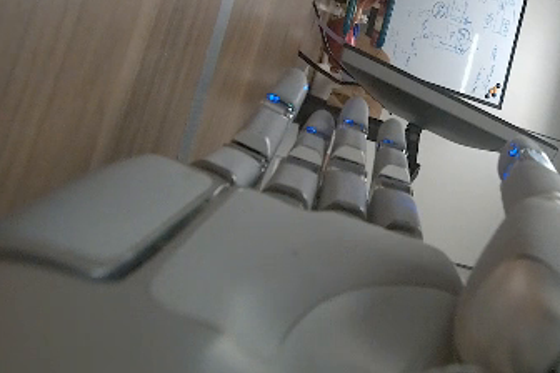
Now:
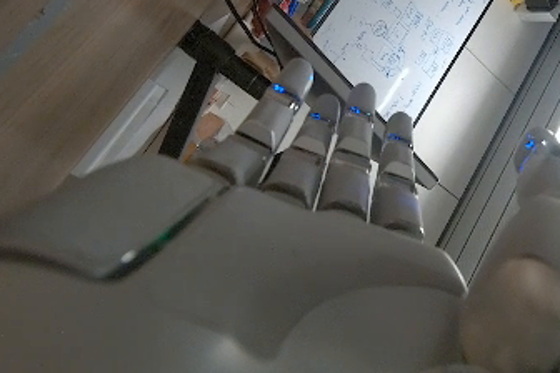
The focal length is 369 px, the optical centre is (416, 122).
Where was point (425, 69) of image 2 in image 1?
[497, 29]
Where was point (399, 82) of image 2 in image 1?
[473, 55]
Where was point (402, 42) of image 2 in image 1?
[465, 13]
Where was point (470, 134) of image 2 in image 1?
out of view
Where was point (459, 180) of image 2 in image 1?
out of view
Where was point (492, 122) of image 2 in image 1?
out of view
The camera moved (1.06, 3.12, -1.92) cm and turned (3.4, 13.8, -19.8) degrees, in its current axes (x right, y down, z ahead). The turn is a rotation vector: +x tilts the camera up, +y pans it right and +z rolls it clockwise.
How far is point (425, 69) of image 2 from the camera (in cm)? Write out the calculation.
Same point in image 1: (497, 29)
Lens distortion: small, but non-square pixels can throw off triangulation
Depth ~ 226.6 cm
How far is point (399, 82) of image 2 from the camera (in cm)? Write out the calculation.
Same point in image 1: (473, 55)
Lens distortion: small
With the camera's turn undone = (473, 55) rotated by (-3.4, -13.8, 19.8) degrees = (400, 85)
Shift in y = 85 - 82 = 3 px, too small to triangulate
Depth ~ 219.8 cm
